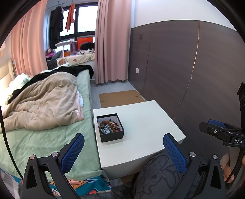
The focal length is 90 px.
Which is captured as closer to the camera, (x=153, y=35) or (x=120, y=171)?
(x=120, y=171)

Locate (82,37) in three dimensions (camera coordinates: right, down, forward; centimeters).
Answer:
(-109.6, -188.8, 187.8)

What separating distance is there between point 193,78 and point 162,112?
43.8 cm

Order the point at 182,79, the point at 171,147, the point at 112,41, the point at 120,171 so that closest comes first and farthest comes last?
the point at 171,147
the point at 120,171
the point at 182,79
the point at 112,41

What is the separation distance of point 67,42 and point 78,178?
6.783ft

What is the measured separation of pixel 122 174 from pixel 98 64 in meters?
1.69

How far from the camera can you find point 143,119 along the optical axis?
52.8cm

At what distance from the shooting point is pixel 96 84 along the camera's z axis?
1.91 m

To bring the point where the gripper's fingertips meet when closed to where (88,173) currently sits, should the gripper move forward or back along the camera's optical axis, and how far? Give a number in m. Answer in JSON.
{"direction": "forward", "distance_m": 0.140}

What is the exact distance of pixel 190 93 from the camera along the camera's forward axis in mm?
681

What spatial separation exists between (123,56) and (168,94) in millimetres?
1172

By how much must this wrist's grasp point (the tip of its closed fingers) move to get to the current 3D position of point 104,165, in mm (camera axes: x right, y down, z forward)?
(-74, 194, 178)

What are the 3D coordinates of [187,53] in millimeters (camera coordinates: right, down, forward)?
(565, -465, 595)

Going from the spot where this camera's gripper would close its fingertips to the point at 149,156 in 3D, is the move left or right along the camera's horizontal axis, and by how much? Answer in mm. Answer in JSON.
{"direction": "right", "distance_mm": 115}

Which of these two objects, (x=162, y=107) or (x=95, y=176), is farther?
(x=162, y=107)

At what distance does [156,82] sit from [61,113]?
3.606 ft

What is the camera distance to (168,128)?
471mm

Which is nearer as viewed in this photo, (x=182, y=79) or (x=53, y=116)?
(x=53, y=116)

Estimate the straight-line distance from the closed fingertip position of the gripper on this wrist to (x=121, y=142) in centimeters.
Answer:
30.3

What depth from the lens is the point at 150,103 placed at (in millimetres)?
657

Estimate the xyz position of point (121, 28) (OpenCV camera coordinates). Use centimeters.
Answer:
(-3.0, -141.5, 128.9)

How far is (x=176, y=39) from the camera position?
64.4 centimetres

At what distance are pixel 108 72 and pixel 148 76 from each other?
33.87 inches

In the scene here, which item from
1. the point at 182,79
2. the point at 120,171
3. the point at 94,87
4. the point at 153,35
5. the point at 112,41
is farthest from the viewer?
the point at 94,87

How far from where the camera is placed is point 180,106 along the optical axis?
0.82 meters

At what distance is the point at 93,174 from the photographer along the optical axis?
27.2cm

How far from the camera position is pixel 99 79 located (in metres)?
1.77
